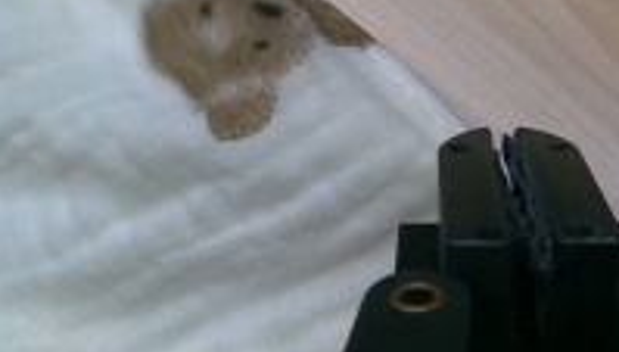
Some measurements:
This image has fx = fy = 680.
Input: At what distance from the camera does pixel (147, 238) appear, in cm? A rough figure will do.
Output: 14 centimeters or so.
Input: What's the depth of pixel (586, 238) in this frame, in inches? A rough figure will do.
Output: Maybe 3 inches.
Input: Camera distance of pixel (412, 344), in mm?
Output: The depth is 62 millimeters.
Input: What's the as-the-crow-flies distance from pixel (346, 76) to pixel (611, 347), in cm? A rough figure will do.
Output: My estimate is 9 centimeters.
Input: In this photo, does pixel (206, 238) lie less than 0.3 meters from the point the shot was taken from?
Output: yes
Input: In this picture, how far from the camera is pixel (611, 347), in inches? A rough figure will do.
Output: Its depth is about 3 inches.
